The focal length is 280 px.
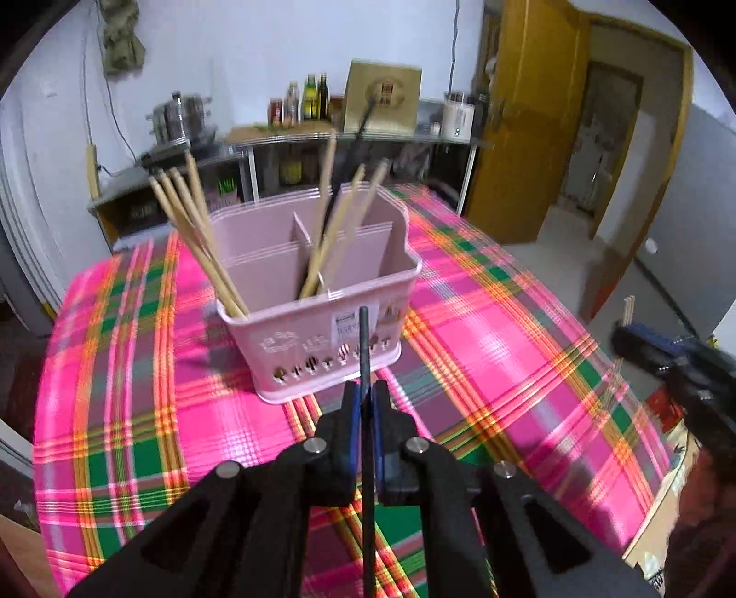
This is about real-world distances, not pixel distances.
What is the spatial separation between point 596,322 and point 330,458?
1.611 meters

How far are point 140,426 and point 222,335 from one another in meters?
0.139

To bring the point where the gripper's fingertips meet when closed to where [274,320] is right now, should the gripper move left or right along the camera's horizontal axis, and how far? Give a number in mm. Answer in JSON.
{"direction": "left", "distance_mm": 56}

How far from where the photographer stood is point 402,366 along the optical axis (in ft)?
0.895

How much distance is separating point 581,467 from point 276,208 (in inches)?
14.98

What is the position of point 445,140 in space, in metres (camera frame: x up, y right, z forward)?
(0.775, 0.358, 1.039)

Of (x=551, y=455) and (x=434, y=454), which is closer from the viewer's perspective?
(x=434, y=454)

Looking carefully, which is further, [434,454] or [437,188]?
[437,188]

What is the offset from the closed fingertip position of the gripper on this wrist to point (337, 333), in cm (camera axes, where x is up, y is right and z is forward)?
(2.2, -1.9, 7.9)

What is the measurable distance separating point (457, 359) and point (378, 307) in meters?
0.122

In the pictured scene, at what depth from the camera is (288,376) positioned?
225 mm

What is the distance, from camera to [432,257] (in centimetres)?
40.2

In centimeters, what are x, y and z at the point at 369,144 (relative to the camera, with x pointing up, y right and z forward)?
(92.8, 2.8, 133.2)

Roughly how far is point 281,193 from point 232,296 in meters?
1.348

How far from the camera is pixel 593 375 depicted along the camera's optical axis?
0.268 meters

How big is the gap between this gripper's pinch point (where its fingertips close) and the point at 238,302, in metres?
0.110

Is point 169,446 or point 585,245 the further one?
point 585,245

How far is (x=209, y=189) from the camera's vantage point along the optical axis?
0.932m

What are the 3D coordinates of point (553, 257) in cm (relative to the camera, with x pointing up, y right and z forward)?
(45.0, 146.5, 179.8)

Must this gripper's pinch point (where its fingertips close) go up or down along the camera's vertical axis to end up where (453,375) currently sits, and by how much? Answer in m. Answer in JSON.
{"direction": "down", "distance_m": 0.024}

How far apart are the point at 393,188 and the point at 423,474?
1.985ft

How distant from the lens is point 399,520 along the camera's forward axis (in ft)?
0.572

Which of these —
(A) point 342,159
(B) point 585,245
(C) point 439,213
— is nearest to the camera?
(C) point 439,213

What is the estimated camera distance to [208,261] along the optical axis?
0.484 ft

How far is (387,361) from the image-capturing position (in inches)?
10.75

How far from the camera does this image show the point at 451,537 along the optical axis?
45 mm

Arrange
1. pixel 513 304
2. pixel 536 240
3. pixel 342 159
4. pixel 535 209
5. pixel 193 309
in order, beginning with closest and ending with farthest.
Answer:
pixel 193 309
pixel 513 304
pixel 342 159
pixel 535 209
pixel 536 240
